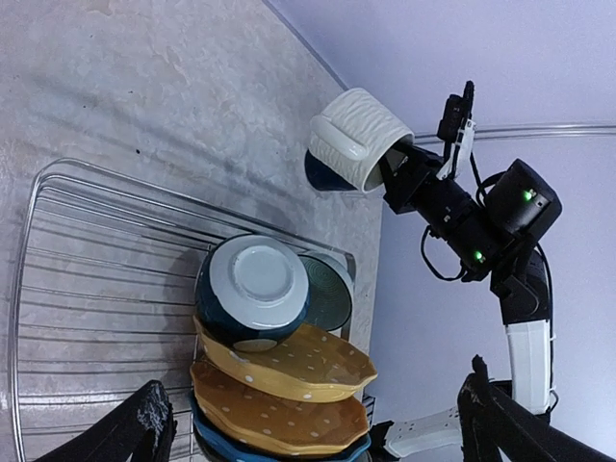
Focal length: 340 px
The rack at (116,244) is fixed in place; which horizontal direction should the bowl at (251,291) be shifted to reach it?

Left

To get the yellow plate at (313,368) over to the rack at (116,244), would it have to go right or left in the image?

Left

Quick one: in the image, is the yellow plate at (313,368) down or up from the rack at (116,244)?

Down

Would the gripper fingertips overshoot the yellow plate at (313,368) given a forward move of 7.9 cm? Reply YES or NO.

NO

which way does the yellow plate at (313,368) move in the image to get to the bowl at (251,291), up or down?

Up

